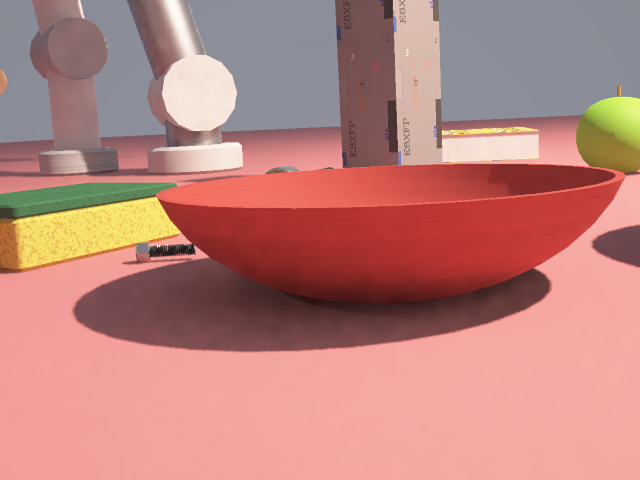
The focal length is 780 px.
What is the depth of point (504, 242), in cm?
22.2
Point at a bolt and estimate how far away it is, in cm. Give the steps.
Position in the image: (162, 251)
Endpoints: (136, 252), (196, 252)
Apparent span = 196 - 136 = 60 px
Real span ≈ 2.7 cm
Depth = focal length * real span / apparent span = 780 * 2.7 / 60 = 35.1 cm
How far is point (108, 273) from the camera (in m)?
0.337
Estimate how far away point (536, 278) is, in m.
0.284
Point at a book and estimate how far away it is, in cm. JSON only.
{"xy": [490, 144], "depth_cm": 94.5}
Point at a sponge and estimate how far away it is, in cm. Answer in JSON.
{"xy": [79, 222], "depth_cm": 37.4}
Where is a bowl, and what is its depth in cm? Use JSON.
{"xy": [392, 234], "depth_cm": 21.2}
